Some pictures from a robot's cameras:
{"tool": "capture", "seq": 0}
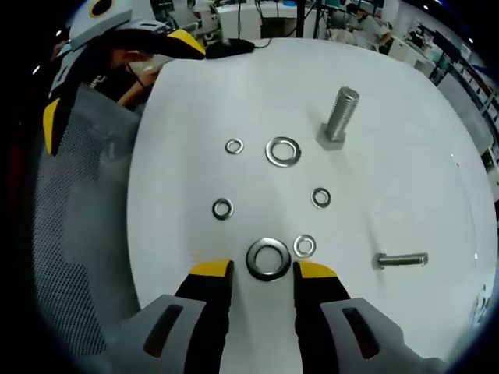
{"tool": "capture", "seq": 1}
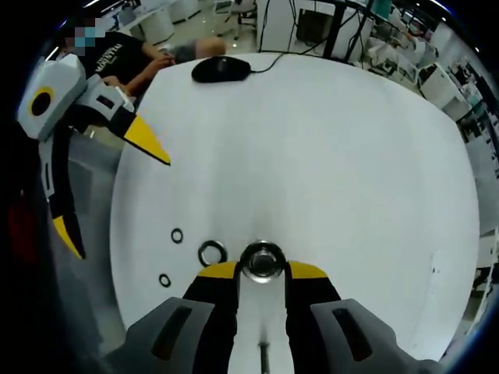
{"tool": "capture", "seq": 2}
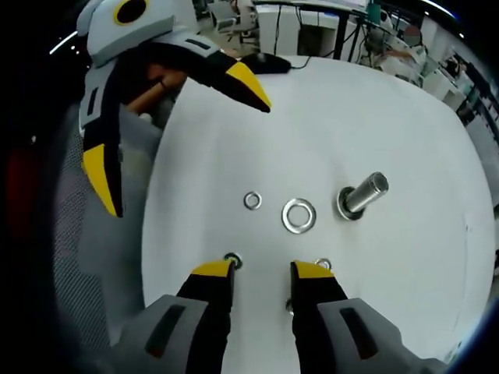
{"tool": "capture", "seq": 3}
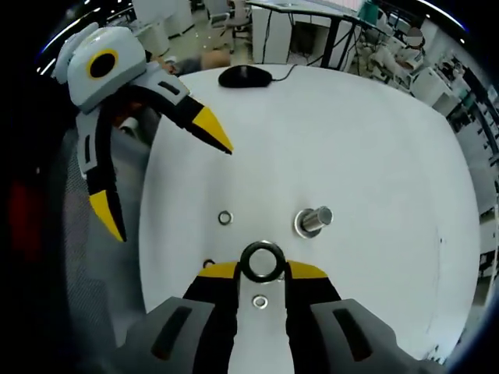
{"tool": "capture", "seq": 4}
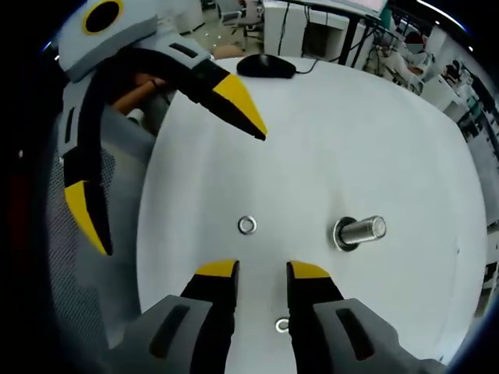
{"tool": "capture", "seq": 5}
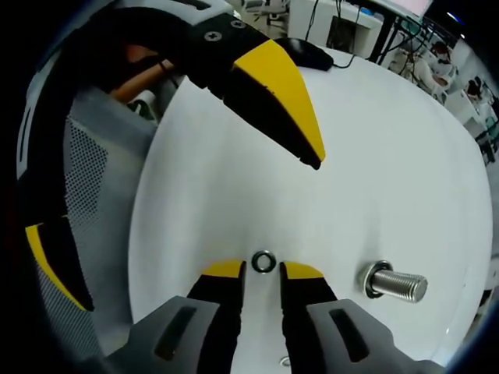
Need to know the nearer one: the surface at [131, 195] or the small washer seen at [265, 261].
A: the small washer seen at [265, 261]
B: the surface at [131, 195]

A: the small washer seen at [265, 261]

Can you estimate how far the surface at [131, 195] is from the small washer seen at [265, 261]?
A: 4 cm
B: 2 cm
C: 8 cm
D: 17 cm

D: 17 cm

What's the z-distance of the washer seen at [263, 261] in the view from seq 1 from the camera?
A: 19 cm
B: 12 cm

B: 12 cm

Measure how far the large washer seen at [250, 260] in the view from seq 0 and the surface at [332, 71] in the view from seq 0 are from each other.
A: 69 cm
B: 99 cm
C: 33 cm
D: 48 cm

C: 33 cm

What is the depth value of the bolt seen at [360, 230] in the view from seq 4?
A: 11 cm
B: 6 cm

A: 11 cm

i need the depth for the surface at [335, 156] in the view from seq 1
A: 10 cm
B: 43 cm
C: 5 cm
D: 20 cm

D: 20 cm

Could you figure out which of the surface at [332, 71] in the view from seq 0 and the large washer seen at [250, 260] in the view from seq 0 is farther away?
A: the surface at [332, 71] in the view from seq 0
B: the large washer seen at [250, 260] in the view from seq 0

A: the surface at [332, 71] in the view from seq 0

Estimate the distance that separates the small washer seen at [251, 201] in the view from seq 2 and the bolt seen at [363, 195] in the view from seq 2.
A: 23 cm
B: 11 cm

B: 11 cm

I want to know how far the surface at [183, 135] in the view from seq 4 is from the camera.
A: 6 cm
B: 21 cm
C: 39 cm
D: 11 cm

B: 21 cm

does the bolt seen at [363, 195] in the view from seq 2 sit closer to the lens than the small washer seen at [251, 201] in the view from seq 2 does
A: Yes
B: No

A: Yes

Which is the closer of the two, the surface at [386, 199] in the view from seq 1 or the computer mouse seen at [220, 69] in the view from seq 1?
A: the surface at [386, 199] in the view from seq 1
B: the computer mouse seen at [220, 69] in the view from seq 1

A: the surface at [386, 199] in the view from seq 1

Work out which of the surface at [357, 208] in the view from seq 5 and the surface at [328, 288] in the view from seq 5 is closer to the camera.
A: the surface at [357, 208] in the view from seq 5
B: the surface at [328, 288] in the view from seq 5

B: the surface at [328, 288] in the view from seq 5

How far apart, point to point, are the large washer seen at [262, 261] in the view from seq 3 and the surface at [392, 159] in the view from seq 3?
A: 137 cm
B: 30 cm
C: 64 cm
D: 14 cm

B: 30 cm

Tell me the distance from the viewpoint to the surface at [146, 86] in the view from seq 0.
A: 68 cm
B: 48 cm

B: 48 cm

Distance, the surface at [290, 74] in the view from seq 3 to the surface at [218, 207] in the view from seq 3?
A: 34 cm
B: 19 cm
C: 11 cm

A: 34 cm

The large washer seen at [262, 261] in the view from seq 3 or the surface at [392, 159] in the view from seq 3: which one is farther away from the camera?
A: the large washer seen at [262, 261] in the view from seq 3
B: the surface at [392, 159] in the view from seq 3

B: the surface at [392, 159] in the view from seq 3

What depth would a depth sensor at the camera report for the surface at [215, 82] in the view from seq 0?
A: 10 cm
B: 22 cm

B: 22 cm

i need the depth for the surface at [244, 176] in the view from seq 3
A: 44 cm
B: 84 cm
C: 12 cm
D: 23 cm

D: 23 cm

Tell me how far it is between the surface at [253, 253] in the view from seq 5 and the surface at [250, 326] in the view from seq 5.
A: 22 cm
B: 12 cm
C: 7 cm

C: 7 cm

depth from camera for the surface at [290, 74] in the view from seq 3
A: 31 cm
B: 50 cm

A: 31 cm

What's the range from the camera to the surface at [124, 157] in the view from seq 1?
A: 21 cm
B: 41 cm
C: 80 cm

A: 21 cm

